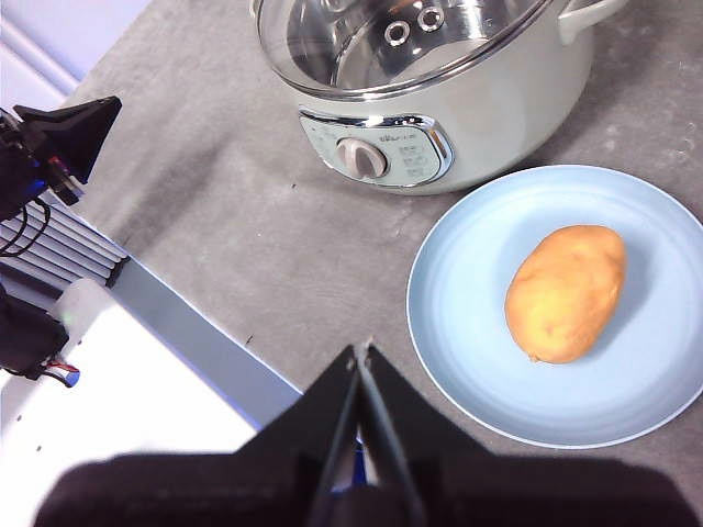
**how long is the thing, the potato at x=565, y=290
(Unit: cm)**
around 9.1 cm

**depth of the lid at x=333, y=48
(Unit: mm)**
Close to 447 mm.

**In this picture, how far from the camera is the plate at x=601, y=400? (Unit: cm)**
I'd say 31.1 cm.

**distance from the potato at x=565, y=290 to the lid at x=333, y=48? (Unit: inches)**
About 11.7 in.

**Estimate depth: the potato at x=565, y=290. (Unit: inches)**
Maybe 11.5 in.

